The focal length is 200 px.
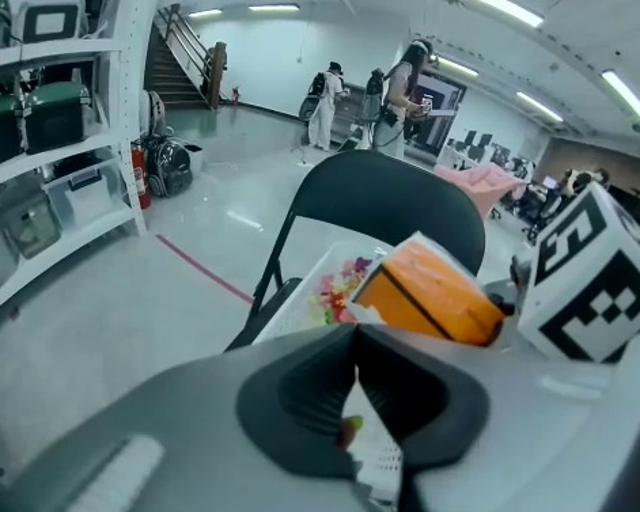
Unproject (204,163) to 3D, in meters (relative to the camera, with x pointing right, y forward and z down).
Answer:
(-1.242, 1.916, -0.920)

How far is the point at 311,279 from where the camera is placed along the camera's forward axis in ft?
1.090

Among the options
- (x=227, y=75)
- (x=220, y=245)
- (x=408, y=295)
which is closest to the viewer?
(x=408, y=295)

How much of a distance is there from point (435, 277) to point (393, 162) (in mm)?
335

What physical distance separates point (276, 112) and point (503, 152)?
4.405m

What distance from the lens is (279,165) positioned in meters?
2.308

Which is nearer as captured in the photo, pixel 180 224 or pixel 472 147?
pixel 180 224

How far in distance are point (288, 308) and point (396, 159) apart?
1.182 feet

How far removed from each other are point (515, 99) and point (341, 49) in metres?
4.283

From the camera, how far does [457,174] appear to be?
1.689 metres

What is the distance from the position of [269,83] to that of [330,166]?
15.586 feet

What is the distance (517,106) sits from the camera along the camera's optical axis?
268.8cm

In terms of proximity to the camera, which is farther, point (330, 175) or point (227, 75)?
point (227, 75)

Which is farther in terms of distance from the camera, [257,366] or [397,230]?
[397,230]

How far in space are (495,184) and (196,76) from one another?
529.5cm

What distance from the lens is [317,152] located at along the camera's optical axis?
9.841ft

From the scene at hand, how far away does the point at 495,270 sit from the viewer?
5.116 ft

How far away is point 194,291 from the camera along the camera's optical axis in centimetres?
94.6

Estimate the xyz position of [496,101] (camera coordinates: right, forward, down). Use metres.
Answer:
(4.147, 2.906, -3.621)

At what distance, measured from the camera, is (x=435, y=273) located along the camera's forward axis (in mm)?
142

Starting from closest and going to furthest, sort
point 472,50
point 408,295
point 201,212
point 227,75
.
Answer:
point 408,295
point 201,212
point 472,50
point 227,75

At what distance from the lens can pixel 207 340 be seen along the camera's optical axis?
801 mm

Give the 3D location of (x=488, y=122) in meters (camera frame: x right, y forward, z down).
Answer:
(4.056, 3.297, -3.173)
